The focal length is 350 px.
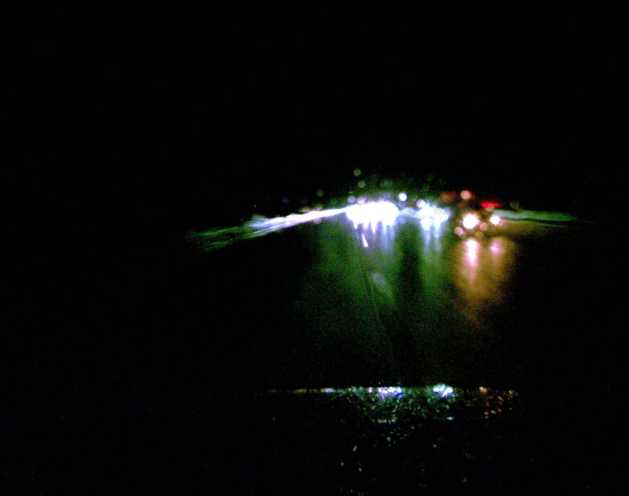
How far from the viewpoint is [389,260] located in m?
10.4

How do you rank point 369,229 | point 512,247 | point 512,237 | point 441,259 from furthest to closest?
point 369,229 → point 512,237 → point 512,247 → point 441,259

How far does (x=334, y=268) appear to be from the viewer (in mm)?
9467

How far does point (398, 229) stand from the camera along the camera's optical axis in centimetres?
2345

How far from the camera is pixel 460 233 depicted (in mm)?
18848

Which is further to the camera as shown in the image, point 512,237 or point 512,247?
point 512,237

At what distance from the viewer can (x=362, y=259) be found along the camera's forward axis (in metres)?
10.7

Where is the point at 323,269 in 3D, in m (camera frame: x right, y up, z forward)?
(0.26, -0.56, 9.51)

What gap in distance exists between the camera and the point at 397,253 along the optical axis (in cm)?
1206

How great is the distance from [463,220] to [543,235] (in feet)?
12.8

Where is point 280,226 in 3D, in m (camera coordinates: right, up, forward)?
(-2.01, 1.29, 21.26)

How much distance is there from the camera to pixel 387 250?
504 inches

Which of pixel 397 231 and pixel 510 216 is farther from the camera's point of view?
pixel 510 216

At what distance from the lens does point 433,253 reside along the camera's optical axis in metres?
11.6

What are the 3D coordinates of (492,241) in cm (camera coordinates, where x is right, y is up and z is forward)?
(777, 27, 1465)

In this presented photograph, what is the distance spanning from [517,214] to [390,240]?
16.4 meters

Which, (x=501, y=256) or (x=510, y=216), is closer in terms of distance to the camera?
(x=501, y=256)

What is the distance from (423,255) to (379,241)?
456 centimetres

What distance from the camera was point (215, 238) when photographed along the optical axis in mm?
10873

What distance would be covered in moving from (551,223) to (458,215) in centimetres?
754

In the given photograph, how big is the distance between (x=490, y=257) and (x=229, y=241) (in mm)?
8540

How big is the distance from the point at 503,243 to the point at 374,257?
6242mm

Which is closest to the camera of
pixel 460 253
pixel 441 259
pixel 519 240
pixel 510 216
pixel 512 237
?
pixel 441 259
